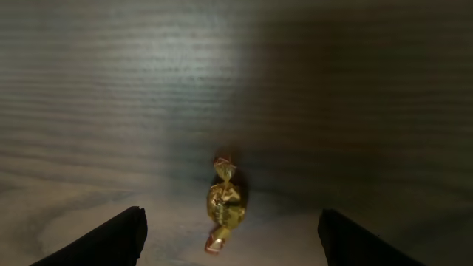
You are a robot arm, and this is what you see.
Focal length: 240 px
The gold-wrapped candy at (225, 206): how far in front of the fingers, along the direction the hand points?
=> 2.0 cm
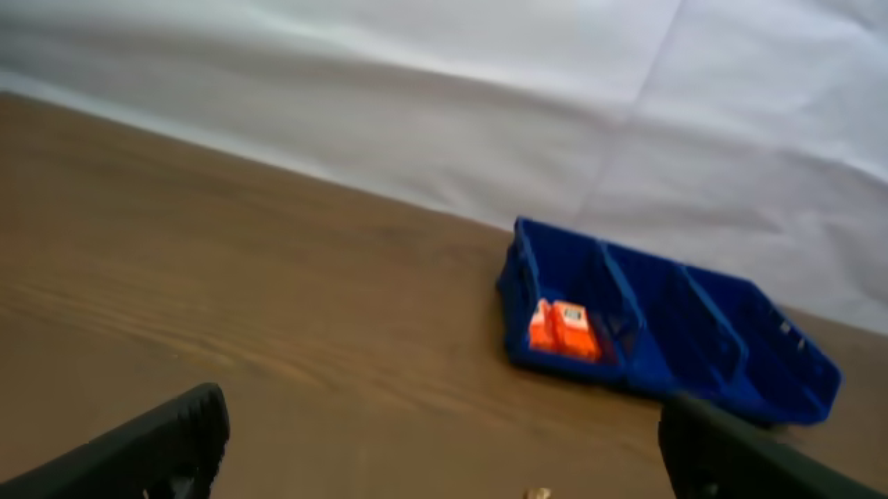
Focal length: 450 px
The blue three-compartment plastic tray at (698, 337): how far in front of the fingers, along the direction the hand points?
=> 30.1 cm
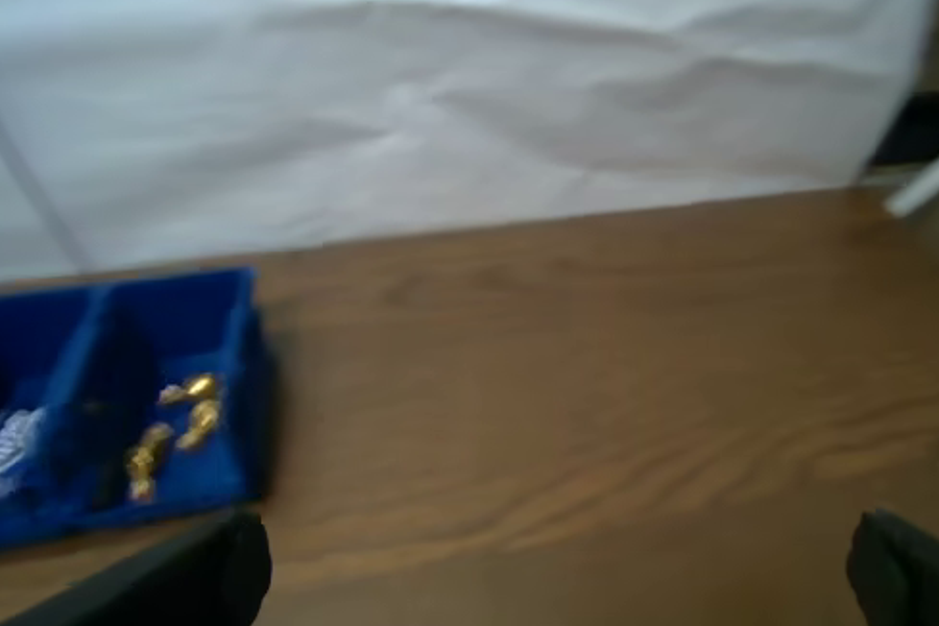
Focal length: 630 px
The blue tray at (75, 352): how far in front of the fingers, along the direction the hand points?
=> 25.8 cm
